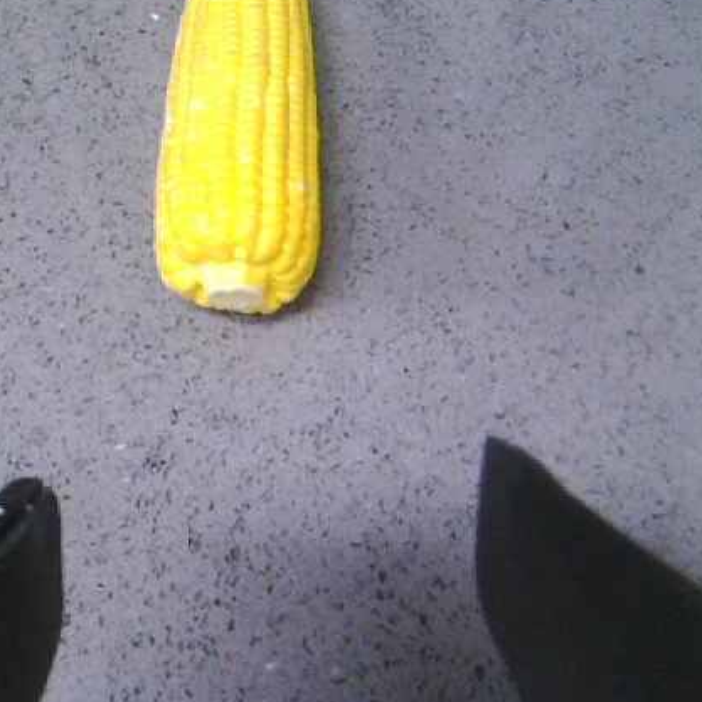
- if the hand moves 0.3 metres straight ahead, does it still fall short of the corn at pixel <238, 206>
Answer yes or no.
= No.
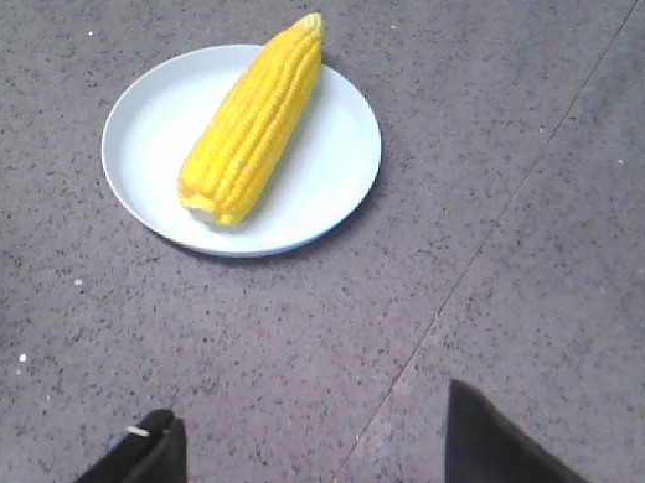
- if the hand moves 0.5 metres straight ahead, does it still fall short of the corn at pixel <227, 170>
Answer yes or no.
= No.
